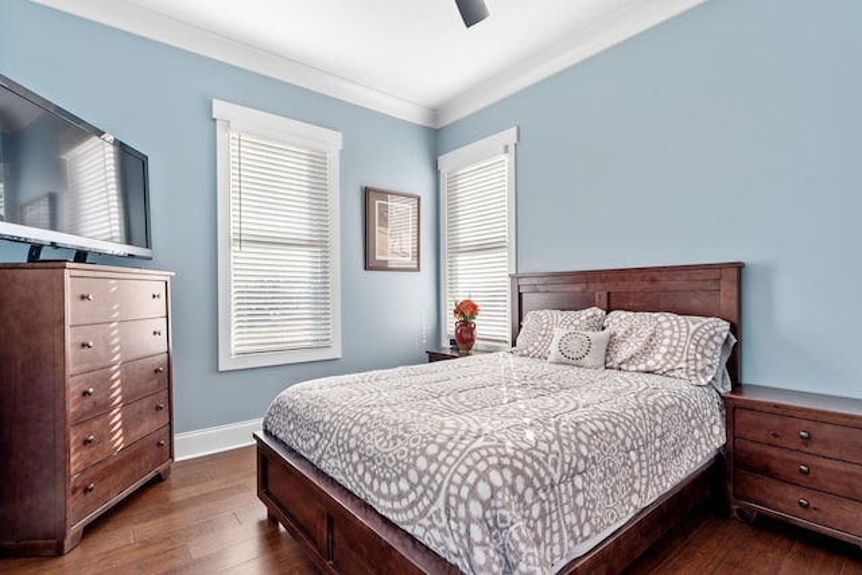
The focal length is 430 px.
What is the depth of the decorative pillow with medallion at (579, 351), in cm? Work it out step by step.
Endpoints: (550, 349), (607, 349)
Physical size ≈ 34.0 cm
Size in pixels = 607 − 550 = 57 px
Distance = focal length × physical size ÷ size in pixels = 430 × 34.0 ÷ 57 = 256.5 cm
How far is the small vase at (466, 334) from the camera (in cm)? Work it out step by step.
Endpoints: (465, 320), (465, 352)
Physical size ≈ 28.0 cm
Size in pixels = 352 − 320 = 32 px
Distance = focal length × physical size ÷ size in pixels = 430 × 28.0 ÷ 32 = 376.2 cm
